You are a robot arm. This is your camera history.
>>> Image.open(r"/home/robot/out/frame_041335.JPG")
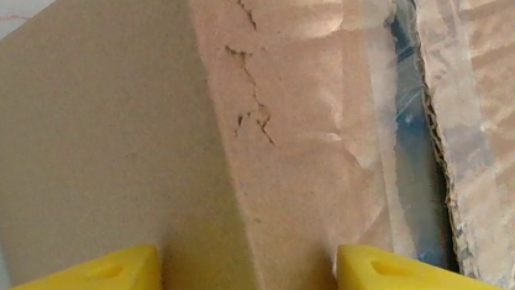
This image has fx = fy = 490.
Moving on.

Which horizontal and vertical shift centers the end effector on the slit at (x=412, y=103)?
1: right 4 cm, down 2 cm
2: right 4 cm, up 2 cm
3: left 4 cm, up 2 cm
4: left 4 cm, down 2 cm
2: right 4 cm, up 2 cm
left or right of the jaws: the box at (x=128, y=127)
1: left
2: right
1: left
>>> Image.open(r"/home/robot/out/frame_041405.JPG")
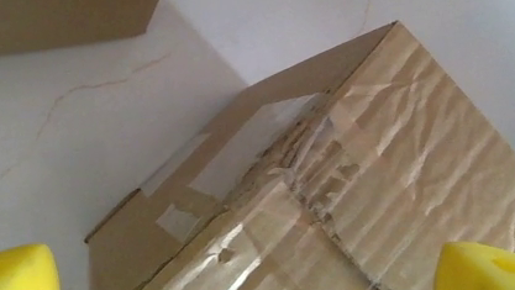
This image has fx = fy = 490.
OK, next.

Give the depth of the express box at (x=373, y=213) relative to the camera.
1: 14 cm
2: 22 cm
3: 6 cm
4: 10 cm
1: 14 cm
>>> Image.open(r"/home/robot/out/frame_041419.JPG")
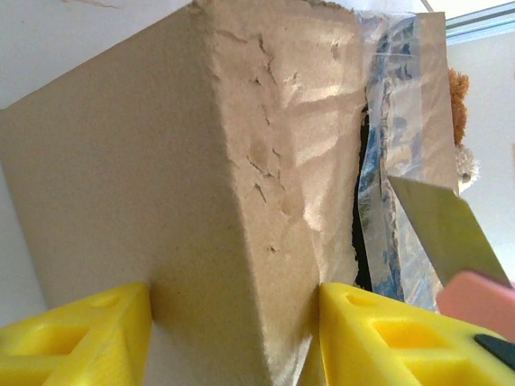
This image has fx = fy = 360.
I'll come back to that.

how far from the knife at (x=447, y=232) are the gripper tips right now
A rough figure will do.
6 cm
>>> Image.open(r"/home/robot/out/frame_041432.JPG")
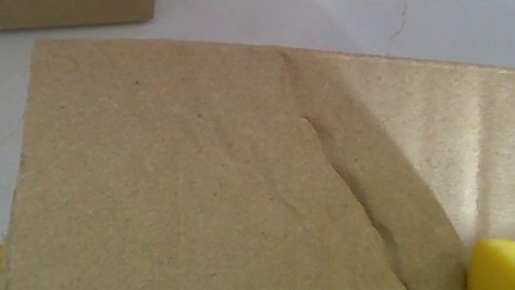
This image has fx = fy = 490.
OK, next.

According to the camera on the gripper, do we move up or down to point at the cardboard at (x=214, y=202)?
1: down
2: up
2: up
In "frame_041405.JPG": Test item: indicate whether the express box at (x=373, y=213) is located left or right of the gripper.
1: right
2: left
1: right
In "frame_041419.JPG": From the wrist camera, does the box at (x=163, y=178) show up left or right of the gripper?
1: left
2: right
1: left
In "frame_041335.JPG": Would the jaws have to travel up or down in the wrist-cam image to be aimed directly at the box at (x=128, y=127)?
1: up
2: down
1: up
